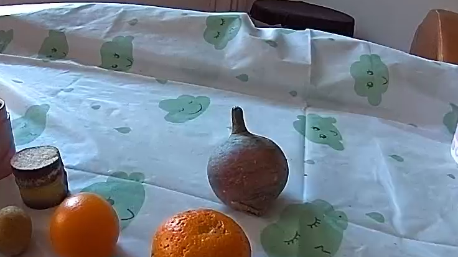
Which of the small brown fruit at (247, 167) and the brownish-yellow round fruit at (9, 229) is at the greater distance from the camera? small brown fruit
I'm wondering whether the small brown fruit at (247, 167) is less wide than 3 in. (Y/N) Y
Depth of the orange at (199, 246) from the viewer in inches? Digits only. 6.3
